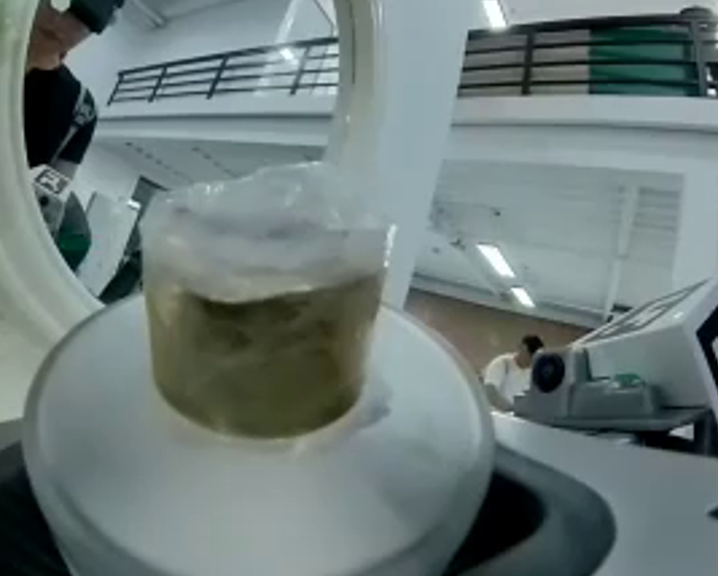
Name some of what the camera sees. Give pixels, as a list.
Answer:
- small container (256, 466)

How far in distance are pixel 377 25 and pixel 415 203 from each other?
41.4 centimetres

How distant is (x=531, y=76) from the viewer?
3102mm

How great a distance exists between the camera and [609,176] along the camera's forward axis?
2.710 m

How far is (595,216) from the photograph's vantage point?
11.764 feet

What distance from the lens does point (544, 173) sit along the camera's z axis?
3026 mm

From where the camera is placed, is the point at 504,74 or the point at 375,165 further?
the point at 504,74

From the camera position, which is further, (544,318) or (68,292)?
(544,318)

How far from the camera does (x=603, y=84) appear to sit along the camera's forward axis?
2808 millimetres

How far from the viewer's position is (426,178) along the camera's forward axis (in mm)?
941

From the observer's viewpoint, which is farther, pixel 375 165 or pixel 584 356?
pixel 375 165

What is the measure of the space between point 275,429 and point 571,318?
6698 mm

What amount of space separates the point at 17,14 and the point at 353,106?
0.491 meters

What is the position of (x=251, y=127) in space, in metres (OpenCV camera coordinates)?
(-1.062, -1.652, 3.865)

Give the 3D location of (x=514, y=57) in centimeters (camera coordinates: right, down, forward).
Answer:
(143.2, -188.2, 319.2)

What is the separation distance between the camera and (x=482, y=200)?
163.79 inches

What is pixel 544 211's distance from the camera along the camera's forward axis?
12.754ft
